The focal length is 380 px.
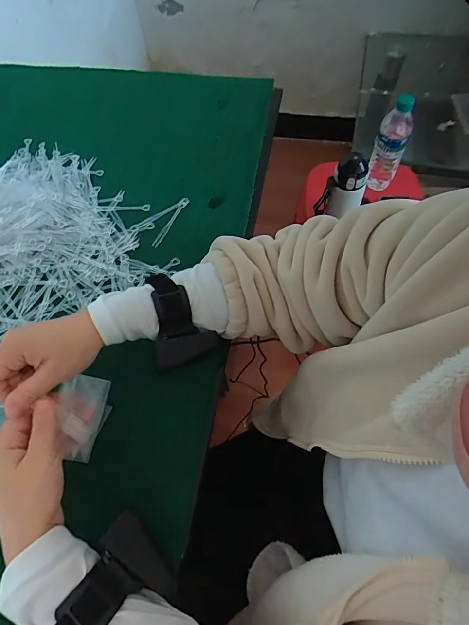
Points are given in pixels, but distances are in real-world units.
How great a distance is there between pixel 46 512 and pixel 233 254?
0.283 meters

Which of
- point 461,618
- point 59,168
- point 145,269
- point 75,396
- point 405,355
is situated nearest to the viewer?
point 461,618

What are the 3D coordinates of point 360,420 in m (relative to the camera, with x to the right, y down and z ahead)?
(0.103, 0.088, 0.308)

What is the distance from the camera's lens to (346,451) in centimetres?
31.3

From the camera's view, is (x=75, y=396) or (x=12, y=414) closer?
(x=12, y=414)

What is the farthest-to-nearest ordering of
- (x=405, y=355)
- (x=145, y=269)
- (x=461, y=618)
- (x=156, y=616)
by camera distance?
(x=145, y=269), (x=156, y=616), (x=405, y=355), (x=461, y=618)

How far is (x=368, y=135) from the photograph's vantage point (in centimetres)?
132.0

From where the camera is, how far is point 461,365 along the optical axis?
17.1cm

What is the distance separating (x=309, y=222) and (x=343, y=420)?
0.201m

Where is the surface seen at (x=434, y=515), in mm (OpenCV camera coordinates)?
(126, 128, 238)

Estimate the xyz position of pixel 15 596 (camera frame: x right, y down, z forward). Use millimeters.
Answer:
(-160, 208, 277)

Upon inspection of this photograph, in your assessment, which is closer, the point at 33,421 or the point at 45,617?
the point at 45,617

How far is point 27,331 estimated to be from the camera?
34.0cm

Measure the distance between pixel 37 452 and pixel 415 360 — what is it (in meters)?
0.312

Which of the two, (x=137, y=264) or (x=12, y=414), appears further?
(x=137, y=264)

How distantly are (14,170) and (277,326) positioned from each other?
0.461 metres

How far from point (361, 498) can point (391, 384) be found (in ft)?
0.356

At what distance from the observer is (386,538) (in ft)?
0.905

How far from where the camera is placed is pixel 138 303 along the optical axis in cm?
37.7

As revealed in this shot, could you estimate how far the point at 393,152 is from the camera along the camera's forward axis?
0.815 metres

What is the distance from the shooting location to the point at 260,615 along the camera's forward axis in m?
0.380

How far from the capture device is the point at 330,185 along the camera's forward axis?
0.798 metres

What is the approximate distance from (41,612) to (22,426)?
0.458 ft
